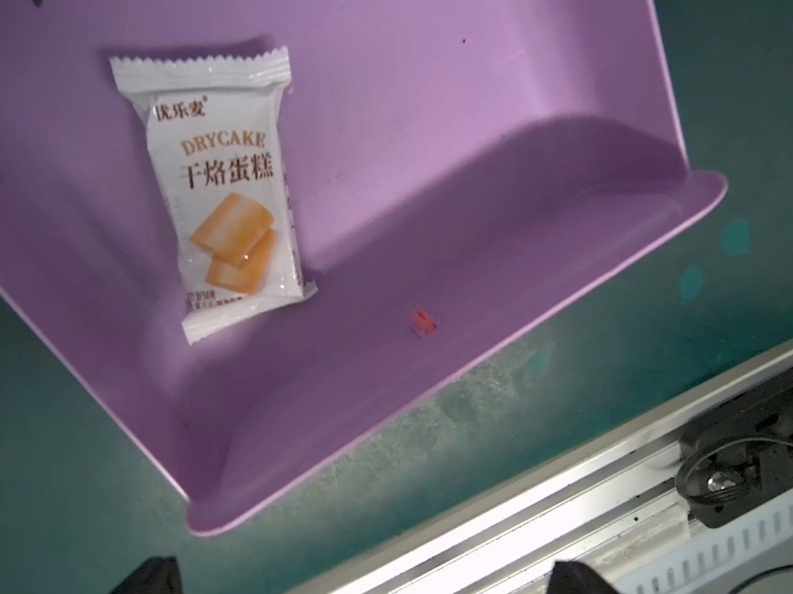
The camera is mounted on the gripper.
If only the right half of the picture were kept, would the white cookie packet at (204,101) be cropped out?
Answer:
yes
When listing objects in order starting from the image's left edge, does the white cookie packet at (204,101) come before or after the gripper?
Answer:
before
